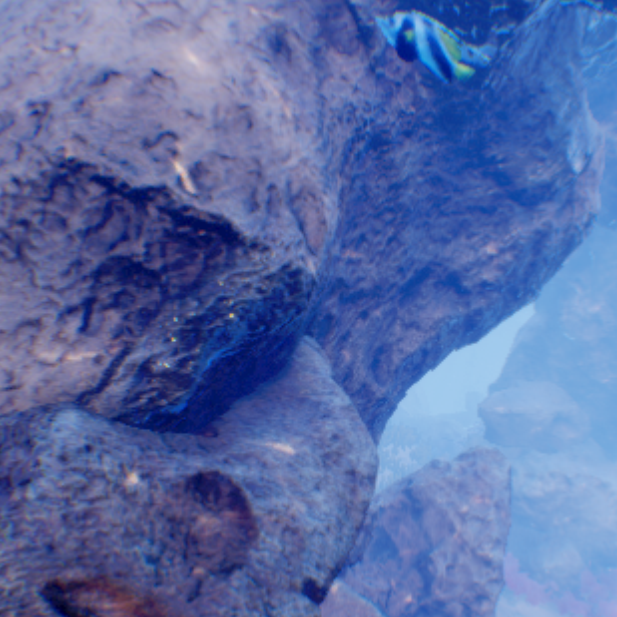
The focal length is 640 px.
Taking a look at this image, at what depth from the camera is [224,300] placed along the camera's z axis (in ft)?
15.0

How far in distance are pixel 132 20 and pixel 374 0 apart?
2.45 m

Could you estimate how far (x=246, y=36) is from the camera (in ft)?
18.3

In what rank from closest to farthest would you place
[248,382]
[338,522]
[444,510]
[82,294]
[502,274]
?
[82,294] < [338,522] < [248,382] < [502,274] < [444,510]

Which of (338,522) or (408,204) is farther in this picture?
(408,204)

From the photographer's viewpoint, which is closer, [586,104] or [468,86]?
[468,86]

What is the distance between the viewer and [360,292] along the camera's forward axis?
292 inches

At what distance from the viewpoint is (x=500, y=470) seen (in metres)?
10.5

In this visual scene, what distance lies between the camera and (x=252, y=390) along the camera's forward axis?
574 cm

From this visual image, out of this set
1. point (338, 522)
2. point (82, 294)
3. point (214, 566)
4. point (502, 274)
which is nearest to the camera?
point (214, 566)

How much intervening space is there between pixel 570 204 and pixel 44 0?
6.57m

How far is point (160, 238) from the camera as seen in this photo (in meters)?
4.54

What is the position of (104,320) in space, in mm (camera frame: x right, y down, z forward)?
(-1291, 112, 4404)

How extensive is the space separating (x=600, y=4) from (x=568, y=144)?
5.92 feet

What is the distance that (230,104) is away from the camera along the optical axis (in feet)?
16.7

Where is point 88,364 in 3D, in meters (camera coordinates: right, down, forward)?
(-1.35, 0.38, 4.22)

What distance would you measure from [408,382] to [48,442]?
6.06 m

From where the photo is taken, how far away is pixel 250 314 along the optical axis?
15.3 ft

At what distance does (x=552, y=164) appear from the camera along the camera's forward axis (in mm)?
8299

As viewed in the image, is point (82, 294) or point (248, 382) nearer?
point (82, 294)

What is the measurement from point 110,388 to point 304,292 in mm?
1517

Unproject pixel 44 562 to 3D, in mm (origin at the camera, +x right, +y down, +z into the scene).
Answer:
(-1146, 1133, 2876)

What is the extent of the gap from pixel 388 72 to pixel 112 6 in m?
2.72
